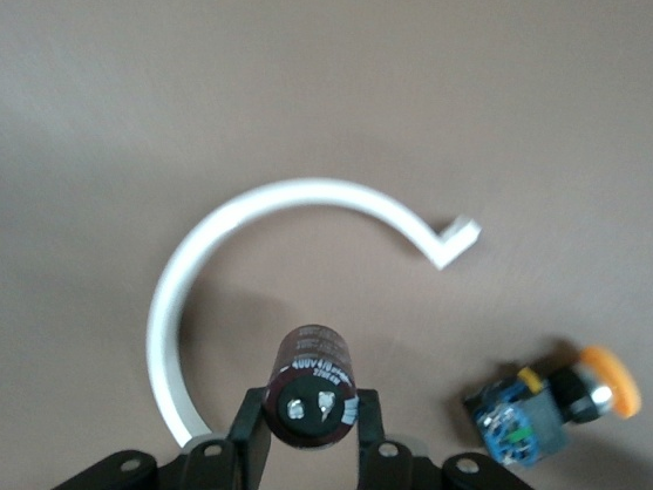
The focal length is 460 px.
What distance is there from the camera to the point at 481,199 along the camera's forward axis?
0.788 feet

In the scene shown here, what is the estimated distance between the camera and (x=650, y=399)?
0.247 metres

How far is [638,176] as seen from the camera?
0.794 feet

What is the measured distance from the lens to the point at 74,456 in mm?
240

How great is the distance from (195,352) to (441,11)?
0.219m

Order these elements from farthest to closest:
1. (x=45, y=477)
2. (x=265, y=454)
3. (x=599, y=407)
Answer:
(x=45, y=477), (x=599, y=407), (x=265, y=454)

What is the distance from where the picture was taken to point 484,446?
0.742 feet

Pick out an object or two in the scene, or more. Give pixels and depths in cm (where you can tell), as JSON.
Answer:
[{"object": "white ring", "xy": [265, 261]}, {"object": "capacitor", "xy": [311, 386], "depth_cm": 14.2}]

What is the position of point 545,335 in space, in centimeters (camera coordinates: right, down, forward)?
(12.1, 5.0, 24.4)

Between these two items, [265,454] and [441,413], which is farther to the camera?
[441,413]

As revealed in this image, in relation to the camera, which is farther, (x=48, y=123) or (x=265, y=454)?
(x=48, y=123)

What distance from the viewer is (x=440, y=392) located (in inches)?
9.58

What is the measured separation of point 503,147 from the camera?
239 mm

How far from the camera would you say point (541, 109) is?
9.42 inches

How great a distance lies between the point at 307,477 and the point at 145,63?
0.764 feet

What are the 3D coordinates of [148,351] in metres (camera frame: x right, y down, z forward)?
(-0.085, 0.051, 0.216)

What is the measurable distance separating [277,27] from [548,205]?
170 millimetres

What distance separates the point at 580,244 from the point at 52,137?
0.282 m
